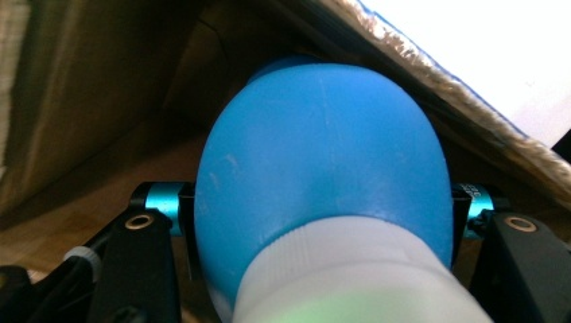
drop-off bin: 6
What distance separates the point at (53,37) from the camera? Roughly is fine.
The point at (53,37) sits about 69 millimeters away.

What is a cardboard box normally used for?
It is used for storing or shipping things.

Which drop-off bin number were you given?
Bin 6

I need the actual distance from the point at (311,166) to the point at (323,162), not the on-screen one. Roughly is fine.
My estimate is 3 millimeters.

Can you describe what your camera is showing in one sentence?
A blue bottle with a white top is between my black gripper fingers, with a cardboard box around it.

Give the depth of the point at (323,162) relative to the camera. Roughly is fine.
65 millimeters.

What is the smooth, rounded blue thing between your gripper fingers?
A plastic bottle

